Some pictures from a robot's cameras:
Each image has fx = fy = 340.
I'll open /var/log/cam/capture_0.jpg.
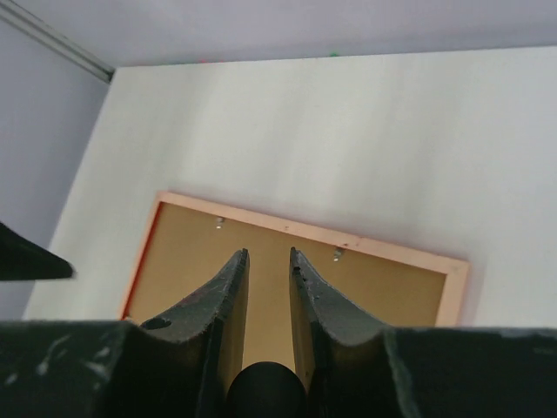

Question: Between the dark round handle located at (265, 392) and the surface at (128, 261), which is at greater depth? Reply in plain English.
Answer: The surface at (128, 261) is further.

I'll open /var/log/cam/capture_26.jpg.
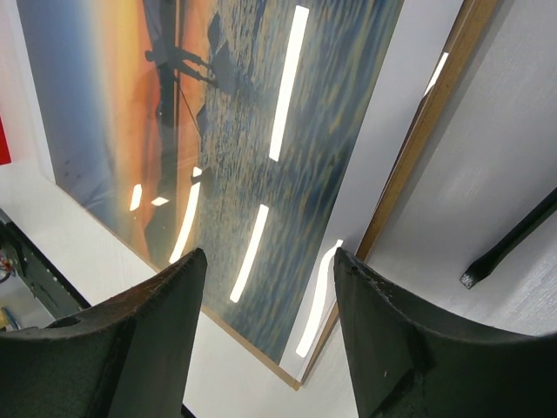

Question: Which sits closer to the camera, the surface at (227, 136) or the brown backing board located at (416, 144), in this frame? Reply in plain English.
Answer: Looks like the brown backing board located at (416, 144).

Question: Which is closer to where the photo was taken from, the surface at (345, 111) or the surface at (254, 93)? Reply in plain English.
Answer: The surface at (345, 111), by the look of it.

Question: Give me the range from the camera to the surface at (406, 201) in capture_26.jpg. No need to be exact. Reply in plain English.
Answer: Its depth is about 134 mm.

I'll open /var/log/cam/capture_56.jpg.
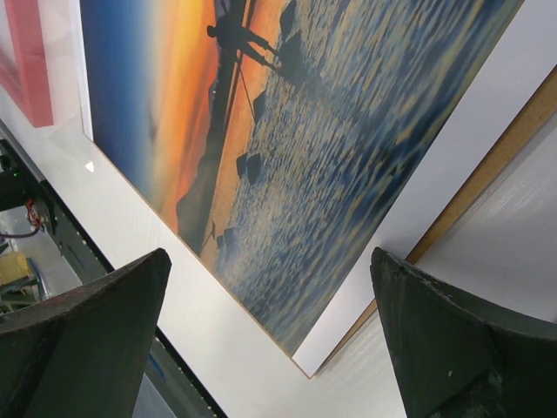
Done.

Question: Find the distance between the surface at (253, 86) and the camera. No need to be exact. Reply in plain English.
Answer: 172 mm.

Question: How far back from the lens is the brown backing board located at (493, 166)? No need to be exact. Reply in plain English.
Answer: It's roughly 116 mm from the lens.

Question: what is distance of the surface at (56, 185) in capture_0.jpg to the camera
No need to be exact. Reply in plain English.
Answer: Approximately 742 mm.

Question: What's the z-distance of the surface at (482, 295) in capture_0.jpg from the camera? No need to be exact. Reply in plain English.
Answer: Depth: 301 mm.

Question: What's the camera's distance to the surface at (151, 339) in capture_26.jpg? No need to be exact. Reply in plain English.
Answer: Estimated at 85 mm.

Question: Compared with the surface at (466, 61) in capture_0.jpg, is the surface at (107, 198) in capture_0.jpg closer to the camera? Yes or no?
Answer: no

